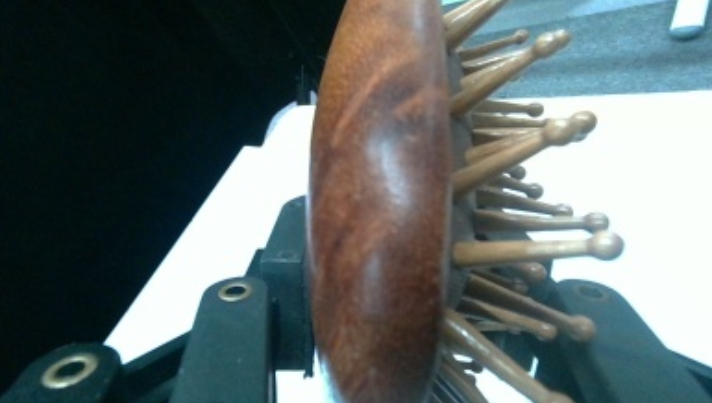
Order pixel <243, 261> and pixel <171, 130> by distance to the camera: which is closest? -> Going with pixel <243, 261>.
i need the depth for pixel <191, 113>
[meters] Round it. -> Estimated at 1.14 m.
Could you check which is nearer to the camera, pixel <293, 115> or pixel <134, 280>? -> Pixel <293, 115>.
In the actual world, pixel <243, 261> is how far from pixel <171, 130>? [meters] Round it. -> Roughly 0.85 m in a straight line.
i need the depth for pixel <655, 30>
[meters] Round it. -> The depth is 1.17 m.
Tell me how far into the scene pixel <642, 73> sits, measured from the camera. [meters] Round it. -> Its depth is about 1.10 m.
Estimate the distance that separates pixel <293, 115> and pixel <642, 73>. [meters] Round it. -> About 1.04 m.
